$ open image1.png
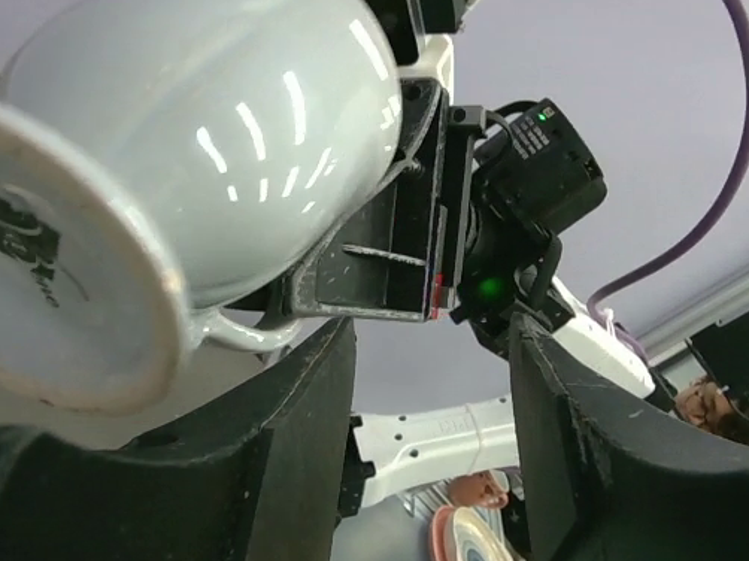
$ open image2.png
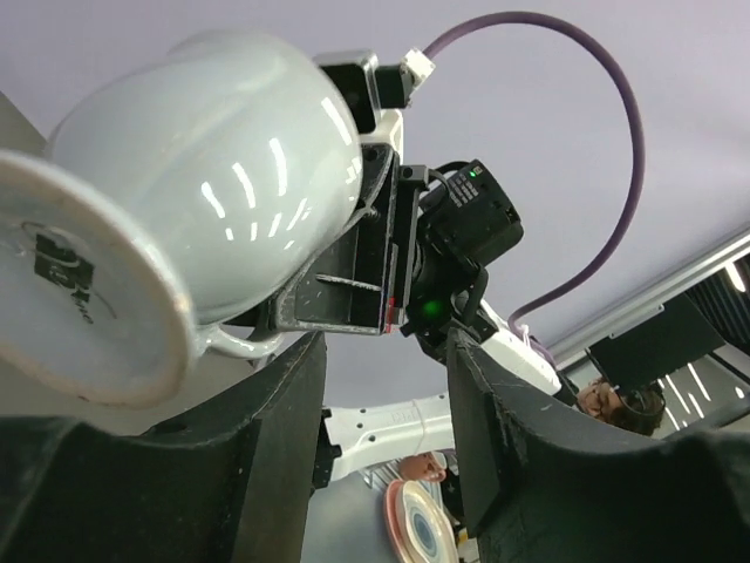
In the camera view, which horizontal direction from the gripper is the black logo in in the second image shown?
left
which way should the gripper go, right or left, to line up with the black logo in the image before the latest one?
left
